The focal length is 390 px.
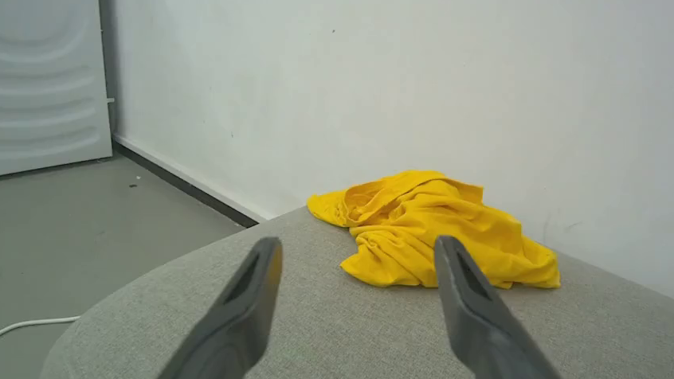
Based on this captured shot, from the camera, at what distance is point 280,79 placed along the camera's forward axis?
0.942m

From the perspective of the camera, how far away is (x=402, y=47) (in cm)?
73.0

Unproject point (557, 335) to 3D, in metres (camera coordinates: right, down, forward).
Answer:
(0.190, 0.127, 0.324)

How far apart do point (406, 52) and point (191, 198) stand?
3.034 feet

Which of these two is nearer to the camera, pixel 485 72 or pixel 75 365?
pixel 75 365

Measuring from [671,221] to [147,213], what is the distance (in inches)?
50.27

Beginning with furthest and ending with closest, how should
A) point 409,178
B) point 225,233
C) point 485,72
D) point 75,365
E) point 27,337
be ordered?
point 225,233
point 27,337
point 485,72
point 409,178
point 75,365

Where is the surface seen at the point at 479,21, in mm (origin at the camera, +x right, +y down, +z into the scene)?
(235, -278, 635)

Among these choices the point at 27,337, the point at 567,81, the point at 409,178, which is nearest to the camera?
the point at 409,178

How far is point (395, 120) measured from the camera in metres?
0.780

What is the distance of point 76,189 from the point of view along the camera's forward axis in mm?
1325

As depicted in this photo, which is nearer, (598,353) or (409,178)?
(598,353)

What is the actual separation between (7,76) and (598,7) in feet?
4.694

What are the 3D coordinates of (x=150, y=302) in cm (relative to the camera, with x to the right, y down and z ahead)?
(-16.3, 10.0, 36.0)

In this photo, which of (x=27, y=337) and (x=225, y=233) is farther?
(x=225, y=233)

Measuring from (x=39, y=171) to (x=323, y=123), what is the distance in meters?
1.094

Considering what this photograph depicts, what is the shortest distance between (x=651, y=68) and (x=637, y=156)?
12.5cm

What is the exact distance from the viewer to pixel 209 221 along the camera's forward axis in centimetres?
123.9

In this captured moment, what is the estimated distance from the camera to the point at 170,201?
1.327 m

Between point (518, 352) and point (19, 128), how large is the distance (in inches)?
59.58

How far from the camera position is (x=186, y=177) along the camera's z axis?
1.323m

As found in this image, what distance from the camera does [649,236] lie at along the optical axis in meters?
0.551

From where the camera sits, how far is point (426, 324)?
32.6 cm
